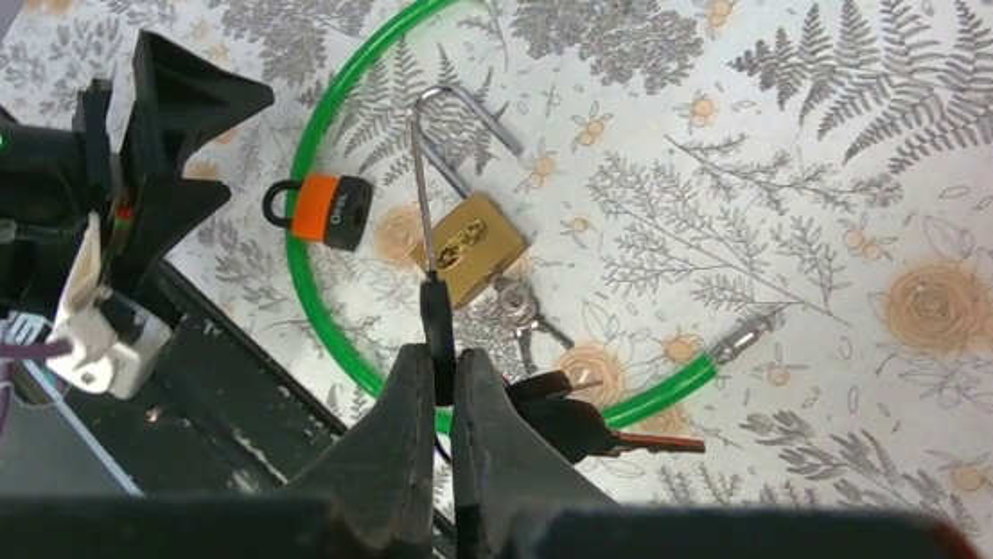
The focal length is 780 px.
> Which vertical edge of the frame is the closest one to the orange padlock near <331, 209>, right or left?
left
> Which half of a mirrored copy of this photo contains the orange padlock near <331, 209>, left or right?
right
